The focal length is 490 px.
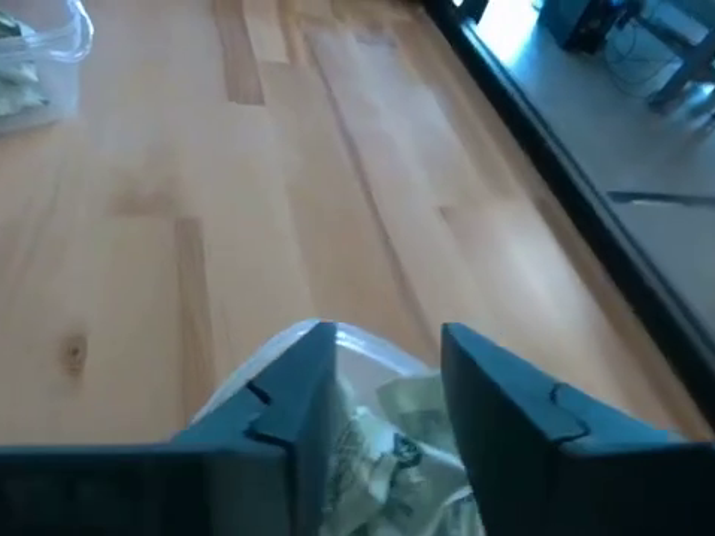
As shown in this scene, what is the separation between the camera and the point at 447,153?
0.322m

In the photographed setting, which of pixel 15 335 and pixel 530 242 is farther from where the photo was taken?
pixel 530 242

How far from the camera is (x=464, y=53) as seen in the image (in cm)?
42.2

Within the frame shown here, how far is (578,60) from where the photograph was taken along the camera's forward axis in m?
3.023

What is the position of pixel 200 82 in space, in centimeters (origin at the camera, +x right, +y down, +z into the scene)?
(-9.5, -11.3, 29.3)

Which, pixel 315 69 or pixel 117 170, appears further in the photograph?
pixel 315 69

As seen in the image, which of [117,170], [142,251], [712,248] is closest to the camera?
[142,251]

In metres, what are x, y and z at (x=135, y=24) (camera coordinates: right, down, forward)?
(-0.146, -0.160, 0.315)

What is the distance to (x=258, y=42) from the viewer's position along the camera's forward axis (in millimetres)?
345

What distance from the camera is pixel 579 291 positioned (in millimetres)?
270

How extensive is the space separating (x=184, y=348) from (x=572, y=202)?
253 millimetres

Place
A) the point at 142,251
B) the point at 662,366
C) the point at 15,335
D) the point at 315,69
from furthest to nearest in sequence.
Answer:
1. the point at 315,69
2. the point at 662,366
3. the point at 142,251
4. the point at 15,335

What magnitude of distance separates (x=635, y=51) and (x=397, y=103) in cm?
359.7

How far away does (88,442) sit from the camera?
0.502 ft

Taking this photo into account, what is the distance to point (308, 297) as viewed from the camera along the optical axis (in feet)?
0.703

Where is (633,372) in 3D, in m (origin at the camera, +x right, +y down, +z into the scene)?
(0.138, 0.052, 0.242)

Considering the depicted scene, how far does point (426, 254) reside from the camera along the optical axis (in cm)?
25.4

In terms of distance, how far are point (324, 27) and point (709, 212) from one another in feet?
7.941

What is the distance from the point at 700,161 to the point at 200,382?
304.5 centimetres

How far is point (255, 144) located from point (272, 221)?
59 millimetres

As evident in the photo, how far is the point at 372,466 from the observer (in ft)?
0.382

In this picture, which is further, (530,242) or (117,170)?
(530,242)

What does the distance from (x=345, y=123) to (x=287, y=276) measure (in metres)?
0.136
